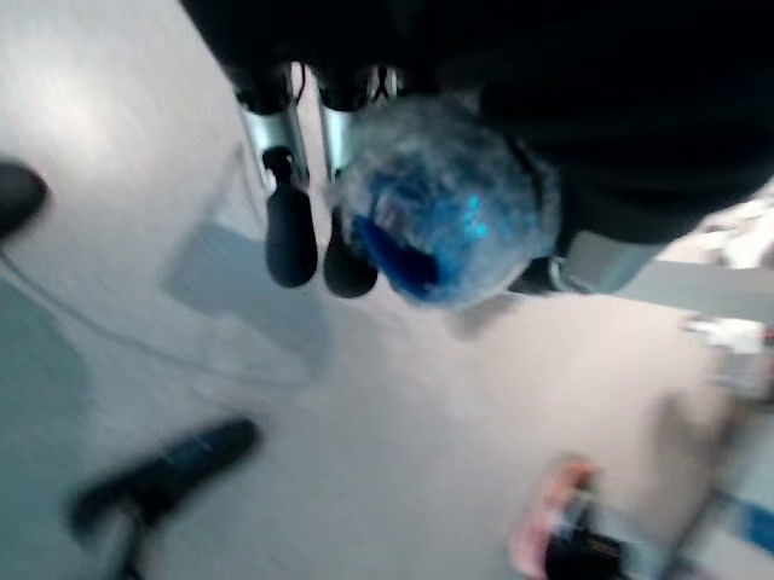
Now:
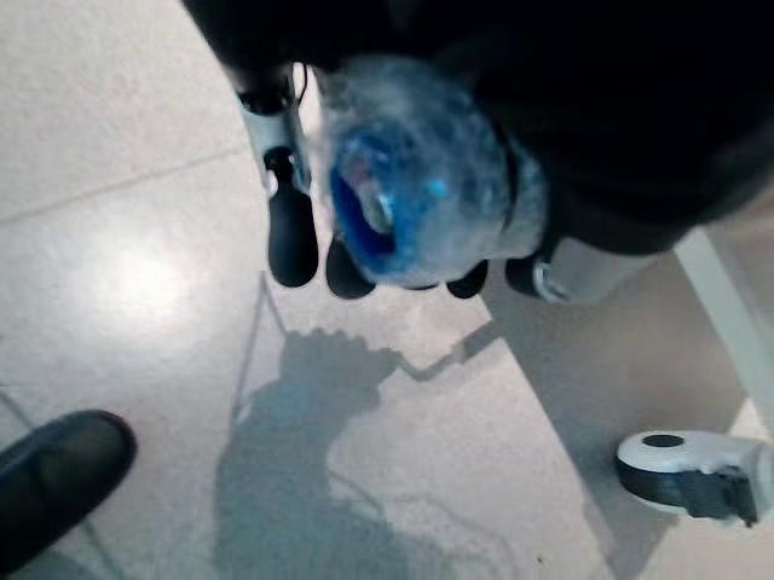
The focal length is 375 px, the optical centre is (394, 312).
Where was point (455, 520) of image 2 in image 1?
hidden
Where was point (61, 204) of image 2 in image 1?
out of view
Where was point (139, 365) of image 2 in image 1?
[37, 120]
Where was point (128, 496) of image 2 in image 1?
[52, 236]
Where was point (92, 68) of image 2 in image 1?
out of view
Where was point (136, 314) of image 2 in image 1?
[24, 68]
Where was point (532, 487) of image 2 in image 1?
hidden
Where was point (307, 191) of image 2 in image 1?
on the gripper
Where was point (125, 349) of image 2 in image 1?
[20, 103]
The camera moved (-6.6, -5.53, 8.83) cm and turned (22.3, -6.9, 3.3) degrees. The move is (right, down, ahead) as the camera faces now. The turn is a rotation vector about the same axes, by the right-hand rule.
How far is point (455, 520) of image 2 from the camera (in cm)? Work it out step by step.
In image 1: hidden, so can't triangulate
Depth by eye: about 40.2 cm
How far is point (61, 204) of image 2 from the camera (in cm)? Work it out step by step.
In image 1: out of view, so can't triangulate
Depth by eye: about 33.4 cm
